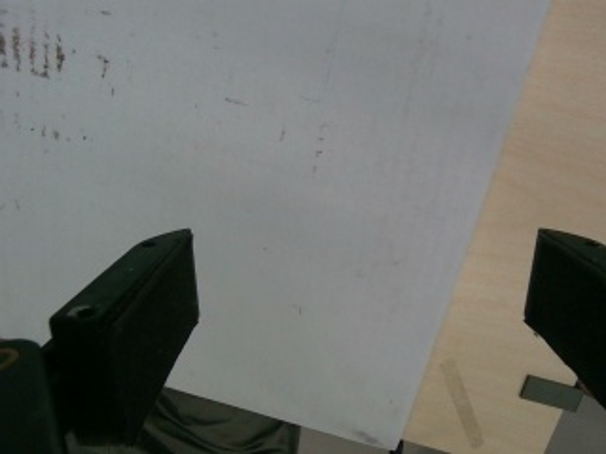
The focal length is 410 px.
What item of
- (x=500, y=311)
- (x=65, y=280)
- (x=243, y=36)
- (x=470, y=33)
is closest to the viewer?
(x=470, y=33)

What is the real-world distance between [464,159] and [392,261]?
0.086 metres

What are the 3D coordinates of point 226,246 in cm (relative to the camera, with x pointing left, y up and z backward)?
(5.7, -1.5, -31.2)

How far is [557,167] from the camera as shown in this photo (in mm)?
276

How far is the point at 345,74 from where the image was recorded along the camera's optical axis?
27.0 cm

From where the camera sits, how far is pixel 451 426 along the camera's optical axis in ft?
1.093

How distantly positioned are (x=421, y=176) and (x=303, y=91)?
9.8 cm

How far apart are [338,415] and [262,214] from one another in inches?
6.80

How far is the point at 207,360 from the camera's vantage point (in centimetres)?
33.7

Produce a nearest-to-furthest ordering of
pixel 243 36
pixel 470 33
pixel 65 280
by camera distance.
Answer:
pixel 470 33, pixel 243 36, pixel 65 280

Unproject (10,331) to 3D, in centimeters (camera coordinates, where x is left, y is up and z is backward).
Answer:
(24.9, -9.0, -36.2)

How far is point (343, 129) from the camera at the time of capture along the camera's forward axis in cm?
27.8

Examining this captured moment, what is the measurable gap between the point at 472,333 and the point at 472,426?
0.274 ft

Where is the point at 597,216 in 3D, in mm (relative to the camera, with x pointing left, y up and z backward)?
(-208, 7, -279)

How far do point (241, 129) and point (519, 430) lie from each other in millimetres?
322

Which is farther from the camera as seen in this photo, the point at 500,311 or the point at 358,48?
the point at 500,311

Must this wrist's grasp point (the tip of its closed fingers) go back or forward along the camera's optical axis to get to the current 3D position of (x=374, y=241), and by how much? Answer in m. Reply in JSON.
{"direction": "forward", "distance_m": 0.180}

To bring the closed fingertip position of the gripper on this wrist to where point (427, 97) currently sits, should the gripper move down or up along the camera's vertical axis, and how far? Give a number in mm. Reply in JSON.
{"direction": "up", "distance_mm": 91}

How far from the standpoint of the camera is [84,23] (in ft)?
0.954

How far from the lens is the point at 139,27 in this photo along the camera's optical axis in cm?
28.5

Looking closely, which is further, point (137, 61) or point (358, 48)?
point (137, 61)

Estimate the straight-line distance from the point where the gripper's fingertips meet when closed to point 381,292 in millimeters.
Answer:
198

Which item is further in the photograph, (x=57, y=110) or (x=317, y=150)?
(x=57, y=110)

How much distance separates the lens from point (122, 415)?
68mm

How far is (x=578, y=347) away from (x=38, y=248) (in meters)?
0.372

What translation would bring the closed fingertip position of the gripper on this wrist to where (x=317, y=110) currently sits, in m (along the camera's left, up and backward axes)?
(0.004, 0.085, -0.166)

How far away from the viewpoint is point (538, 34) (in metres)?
0.246
